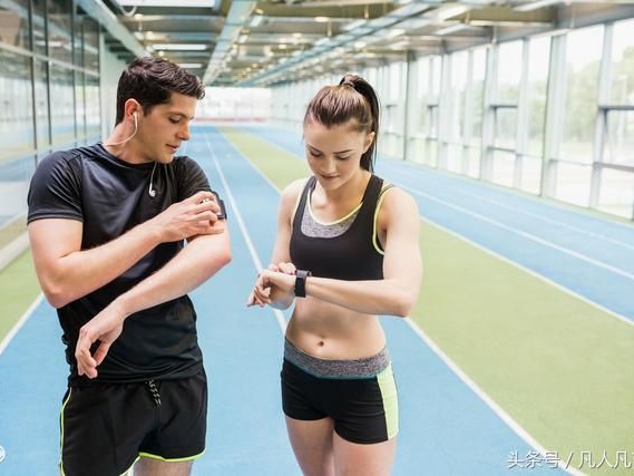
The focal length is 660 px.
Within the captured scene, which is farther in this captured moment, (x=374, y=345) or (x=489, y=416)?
(x=489, y=416)

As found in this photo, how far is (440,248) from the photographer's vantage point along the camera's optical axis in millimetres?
9035

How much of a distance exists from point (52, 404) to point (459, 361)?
294cm

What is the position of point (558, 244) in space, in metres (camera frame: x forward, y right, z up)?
(9.36, 3.41, -0.09)

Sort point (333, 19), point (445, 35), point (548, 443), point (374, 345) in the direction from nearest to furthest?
point (374, 345)
point (548, 443)
point (333, 19)
point (445, 35)

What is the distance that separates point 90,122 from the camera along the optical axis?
49.6ft

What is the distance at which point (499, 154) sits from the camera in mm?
16828

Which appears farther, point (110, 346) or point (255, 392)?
point (255, 392)

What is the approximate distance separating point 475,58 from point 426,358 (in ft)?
47.3

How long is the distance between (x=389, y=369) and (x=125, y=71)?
1.20m

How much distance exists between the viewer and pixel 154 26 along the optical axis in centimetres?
1499

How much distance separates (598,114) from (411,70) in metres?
10.3

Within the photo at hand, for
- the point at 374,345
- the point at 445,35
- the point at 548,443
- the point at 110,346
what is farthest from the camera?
the point at 445,35

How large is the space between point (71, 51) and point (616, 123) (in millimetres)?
10072

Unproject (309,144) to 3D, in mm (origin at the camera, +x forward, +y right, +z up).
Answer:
(1938, -23, 275)

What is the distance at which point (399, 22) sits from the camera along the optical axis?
1278 cm

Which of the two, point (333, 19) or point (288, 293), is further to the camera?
point (333, 19)

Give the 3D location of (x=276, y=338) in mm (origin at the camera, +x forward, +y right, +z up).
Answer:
(5510, -336, -839)

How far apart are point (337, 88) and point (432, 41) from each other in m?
18.7

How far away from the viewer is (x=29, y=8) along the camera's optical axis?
8.76 meters

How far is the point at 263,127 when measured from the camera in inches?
2025

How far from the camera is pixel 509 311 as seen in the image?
631 centimetres

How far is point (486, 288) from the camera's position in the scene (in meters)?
7.10
